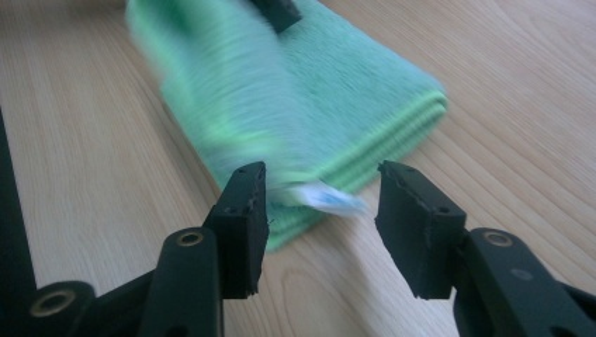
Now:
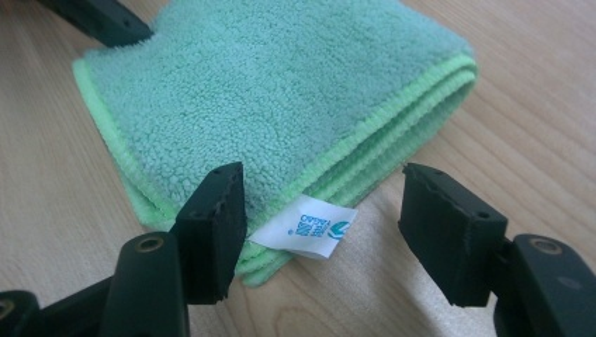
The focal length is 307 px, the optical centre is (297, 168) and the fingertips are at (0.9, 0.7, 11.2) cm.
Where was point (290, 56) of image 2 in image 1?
[312, 83]
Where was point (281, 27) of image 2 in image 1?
[306, 62]
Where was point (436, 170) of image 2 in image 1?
[409, 167]
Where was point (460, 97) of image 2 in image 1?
[433, 123]
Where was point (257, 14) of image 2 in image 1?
[289, 53]
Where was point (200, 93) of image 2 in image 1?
[244, 104]
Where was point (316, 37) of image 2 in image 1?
[334, 70]
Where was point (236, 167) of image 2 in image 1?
[260, 167]
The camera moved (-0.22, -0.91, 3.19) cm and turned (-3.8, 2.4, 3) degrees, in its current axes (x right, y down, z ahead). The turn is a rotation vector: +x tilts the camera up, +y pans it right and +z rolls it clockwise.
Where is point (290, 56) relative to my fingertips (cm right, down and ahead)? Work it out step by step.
Match in image 1: (312, 83)
Lens distortion: small
Without the rotation = (312, 83) rotated by (3.8, -2.4, -3) degrees = (294, 60)
Parallax in x = 294 - 290 = 4 px, too small to triangulate
Estimated depth ≈ 10.4 cm
Right of the camera = (x - centre x) × depth / focal length = (290 - 297) × 10.4 / 307 = -0.2 cm
Down from the camera = (y - centre y) × depth / focal length = (56 - 168) × 10.4 / 307 = -3.8 cm
From the fingertips = (right, down, depth) - fingertips = (-0.2, -3.8, 10.4) - (0.9, 0.7, 11.2) = (-1.1, -4.5, -0.8) cm
If I closed now, would that point be between the fingertips? no
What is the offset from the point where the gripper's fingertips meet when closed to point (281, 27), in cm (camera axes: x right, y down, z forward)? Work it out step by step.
Match in image 1: (306, 62)
Lens distortion: small
Without the rotation = (306, 62) rotated by (3.8, -2.4, -3) degrees = (287, 39)
Parallax in y = 39 - 27 = 12 px
Pixels from centre = 39 - 168 = -129 px
Depth = (focal length × move down - pixels from centre × move ahead) / parallax = (307 × (-0.91) - (-129) × 3.19) / 12 = (-279.37 - (-411.51)) / 12 = 132.14 / 12 = 11.0 cm
Right of the camera = (x - centre x) × depth / focal length = (281 - 297) × 11.0 / 307 = -0.6 cm
Down from the camera = (y - centre y) × depth / focal length = (27 - 168) × 11.0 / 307 = -5.1 cm
From the fingertips = (right, down, depth) - fingertips = (-0.6, -5.1, 11.0) - (0.9, 0.7, 11.2) = (-1.5, -5.8, -0.2) cm
If I closed now, would that point be between the fingertips? no
